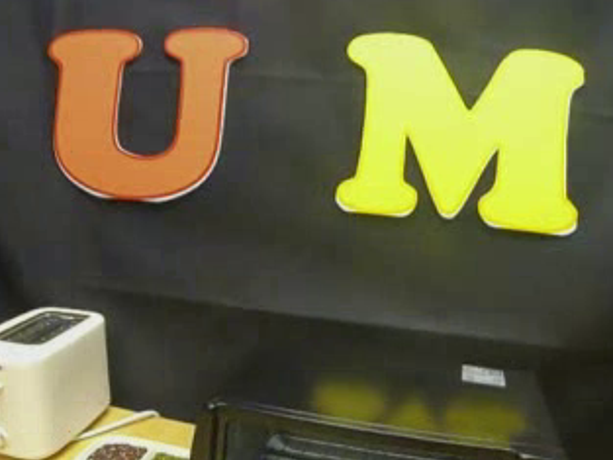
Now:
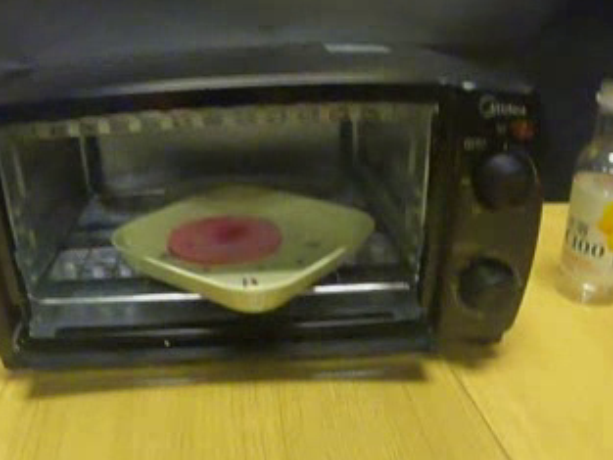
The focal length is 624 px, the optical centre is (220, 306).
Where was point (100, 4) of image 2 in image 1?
[314, 264]
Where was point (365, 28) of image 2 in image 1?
[514, 318]
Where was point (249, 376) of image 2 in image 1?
out of view
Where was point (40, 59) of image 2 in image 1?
[263, 299]
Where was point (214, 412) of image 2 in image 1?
out of view
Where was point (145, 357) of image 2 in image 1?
out of view
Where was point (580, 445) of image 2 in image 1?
out of view
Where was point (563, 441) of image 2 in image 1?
out of view
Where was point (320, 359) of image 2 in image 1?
out of view
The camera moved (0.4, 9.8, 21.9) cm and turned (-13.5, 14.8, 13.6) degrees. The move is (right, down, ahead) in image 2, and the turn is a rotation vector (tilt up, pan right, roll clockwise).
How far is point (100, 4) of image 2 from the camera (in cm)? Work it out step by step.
In image 1: (314, 264)
Lens distortion: too large to triangulate
Depth ≈ 56.4 cm
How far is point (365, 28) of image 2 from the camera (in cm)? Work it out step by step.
In image 1: (514, 318)
Lens distortion: too large to triangulate
Depth ≈ 58.6 cm
